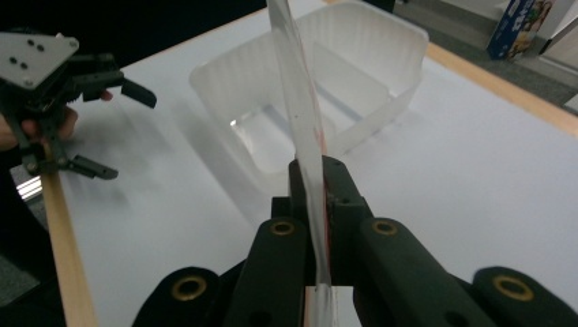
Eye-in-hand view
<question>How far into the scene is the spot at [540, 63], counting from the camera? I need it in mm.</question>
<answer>~1402mm</answer>
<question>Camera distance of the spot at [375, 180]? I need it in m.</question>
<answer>~0.321m</answer>
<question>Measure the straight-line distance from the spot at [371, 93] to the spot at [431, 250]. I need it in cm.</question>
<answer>~17.9cm</answer>
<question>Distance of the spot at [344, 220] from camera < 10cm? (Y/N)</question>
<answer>Y</answer>
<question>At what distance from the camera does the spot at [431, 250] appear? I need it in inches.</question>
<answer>~10.8in</answer>
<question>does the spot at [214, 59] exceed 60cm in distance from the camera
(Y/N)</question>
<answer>N</answer>
